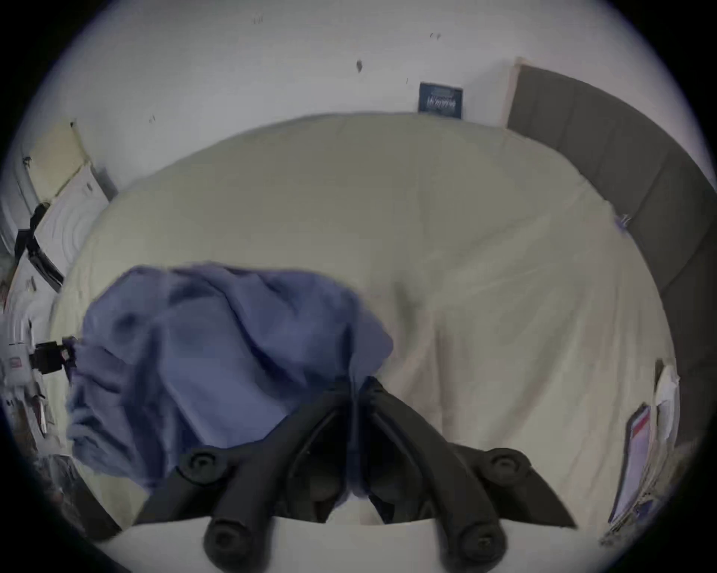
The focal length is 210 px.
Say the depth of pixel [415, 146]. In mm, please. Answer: About 338 mm
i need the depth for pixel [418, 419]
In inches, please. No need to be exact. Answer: About 3 in
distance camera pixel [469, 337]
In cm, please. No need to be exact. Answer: About 15 cm
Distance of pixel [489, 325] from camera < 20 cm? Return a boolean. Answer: True
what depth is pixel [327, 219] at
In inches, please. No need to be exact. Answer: About 9 in
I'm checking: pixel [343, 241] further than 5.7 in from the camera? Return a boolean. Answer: True
